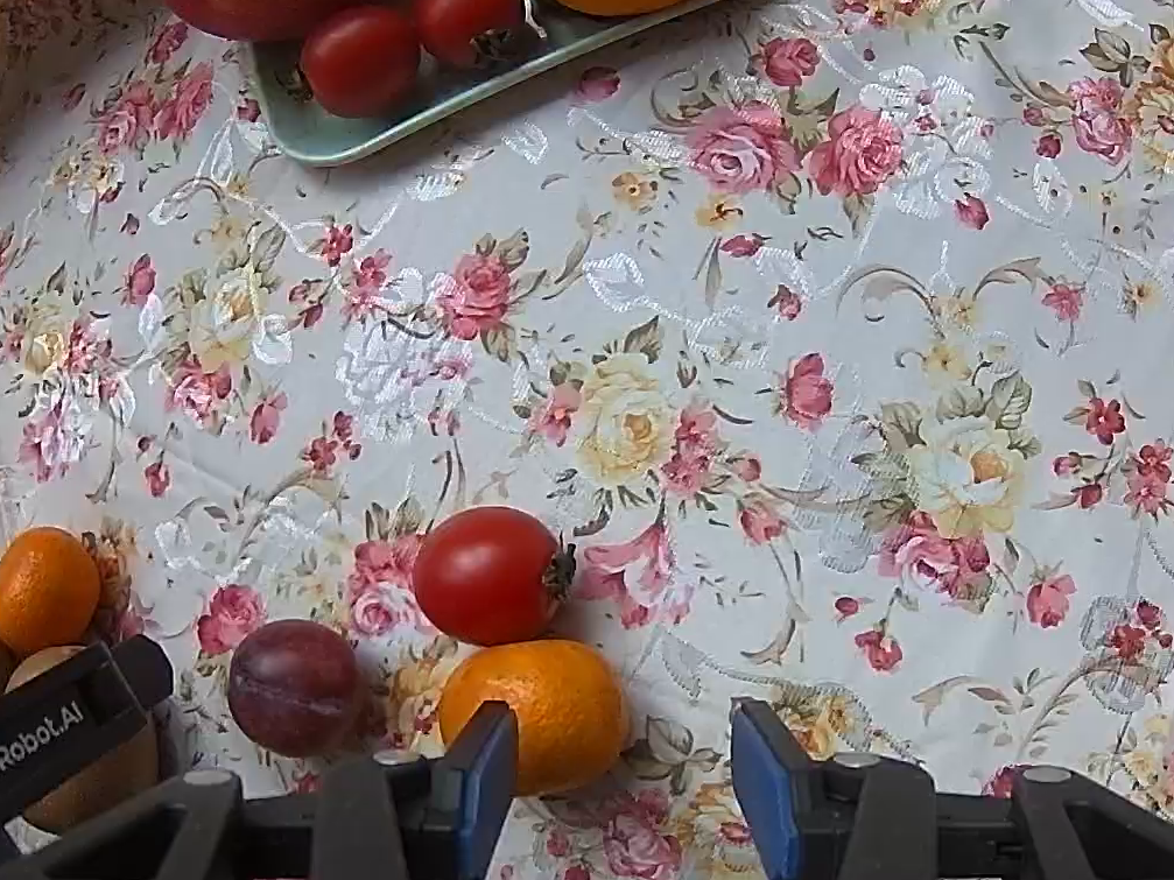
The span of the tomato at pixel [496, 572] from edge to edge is 1.3 inches.
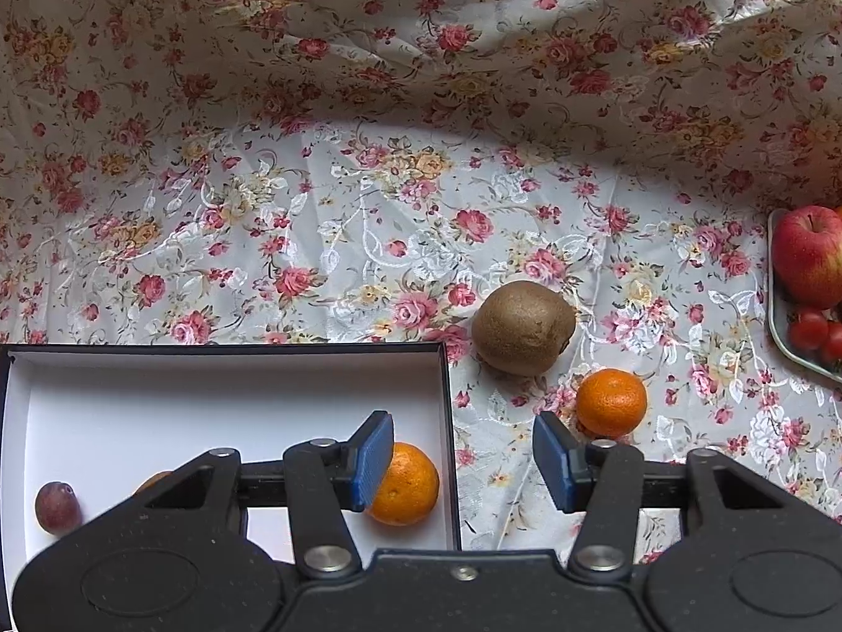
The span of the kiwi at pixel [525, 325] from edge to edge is 1.9 inches.
